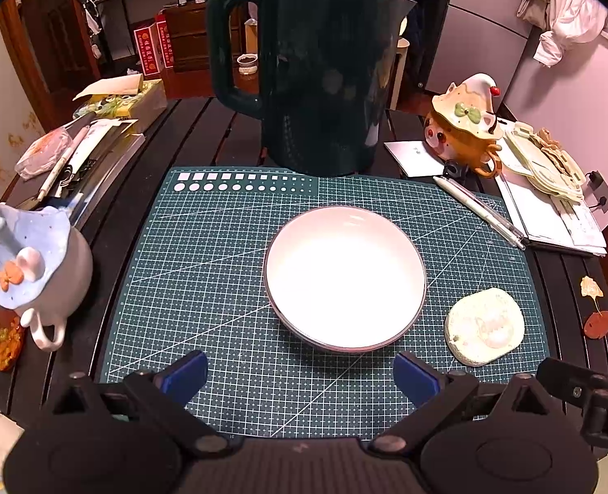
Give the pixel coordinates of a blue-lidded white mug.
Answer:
[37,270]

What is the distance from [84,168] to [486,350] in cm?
46.0

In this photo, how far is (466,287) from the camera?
27.0 cm

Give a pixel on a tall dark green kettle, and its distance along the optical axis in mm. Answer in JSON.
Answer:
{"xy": [315, 76], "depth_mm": 257}

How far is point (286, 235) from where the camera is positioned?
217mm

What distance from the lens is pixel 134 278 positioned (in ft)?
0.850

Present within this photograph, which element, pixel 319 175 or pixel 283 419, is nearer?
pixel 283 419

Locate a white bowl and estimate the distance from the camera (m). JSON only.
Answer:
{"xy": [343, 275], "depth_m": 0.210}

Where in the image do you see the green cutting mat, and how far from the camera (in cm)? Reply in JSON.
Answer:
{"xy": [205, 248], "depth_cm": 28.2}

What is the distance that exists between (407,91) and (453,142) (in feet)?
4.594

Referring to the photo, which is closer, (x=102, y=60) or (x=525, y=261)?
(x=525, y=261)

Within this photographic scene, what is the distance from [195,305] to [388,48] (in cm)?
30.9

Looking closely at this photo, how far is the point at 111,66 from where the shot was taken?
5.084ft

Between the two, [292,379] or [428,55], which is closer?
[292,379]

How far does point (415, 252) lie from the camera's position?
21.0 centimetres

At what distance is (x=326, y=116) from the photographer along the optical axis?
0.291 metres

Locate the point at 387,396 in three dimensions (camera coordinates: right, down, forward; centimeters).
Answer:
(6.7, 11.6, 21.2)

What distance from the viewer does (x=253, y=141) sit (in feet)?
1.270

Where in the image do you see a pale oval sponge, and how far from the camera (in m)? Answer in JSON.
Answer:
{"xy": [485, 325], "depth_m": 0.230}

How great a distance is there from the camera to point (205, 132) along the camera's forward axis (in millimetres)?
397

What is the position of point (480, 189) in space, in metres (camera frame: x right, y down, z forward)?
(0.241, -0.085, 0.364)

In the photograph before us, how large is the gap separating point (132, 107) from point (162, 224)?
212mm
